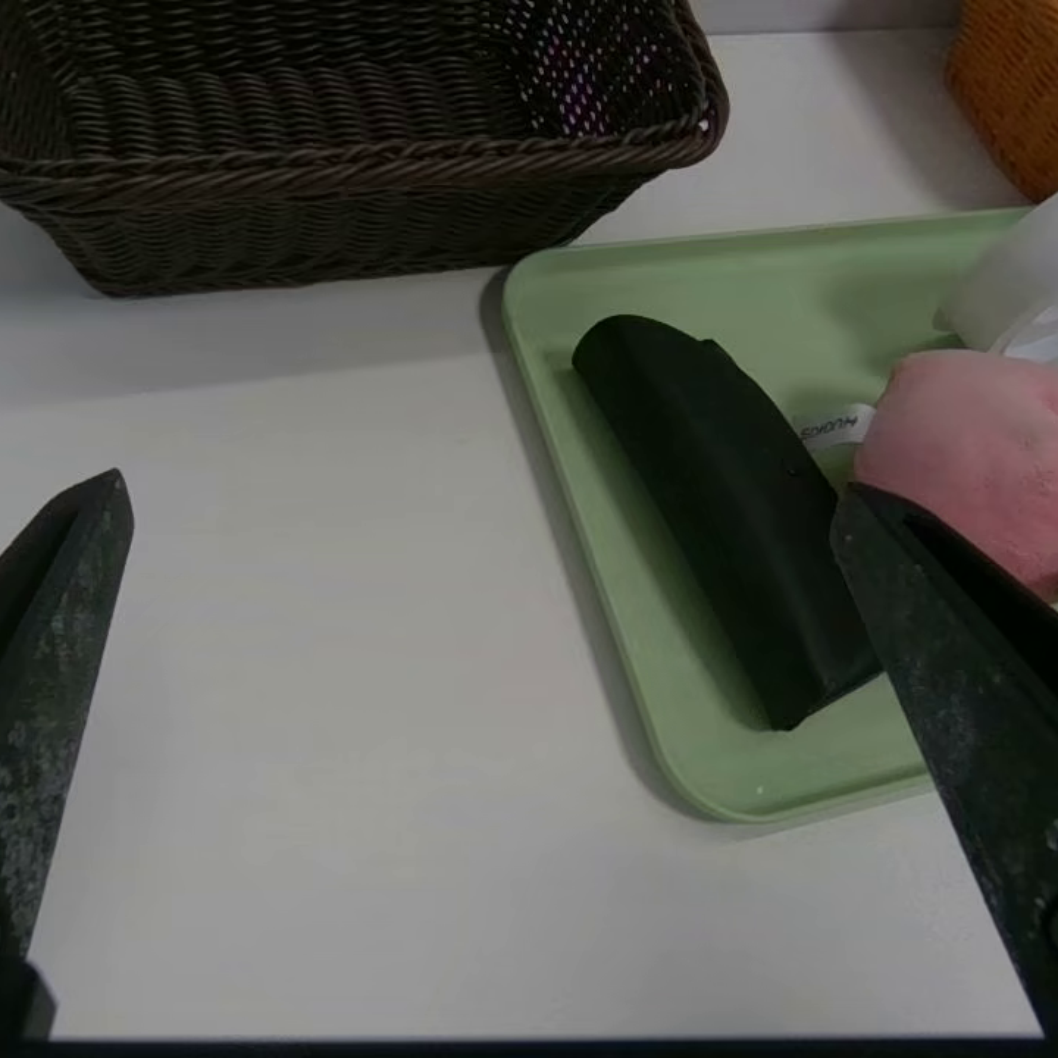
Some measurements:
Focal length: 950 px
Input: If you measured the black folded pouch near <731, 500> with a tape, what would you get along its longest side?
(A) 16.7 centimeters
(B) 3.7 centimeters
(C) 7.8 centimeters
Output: A
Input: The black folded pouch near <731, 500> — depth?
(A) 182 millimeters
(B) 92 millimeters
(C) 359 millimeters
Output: C
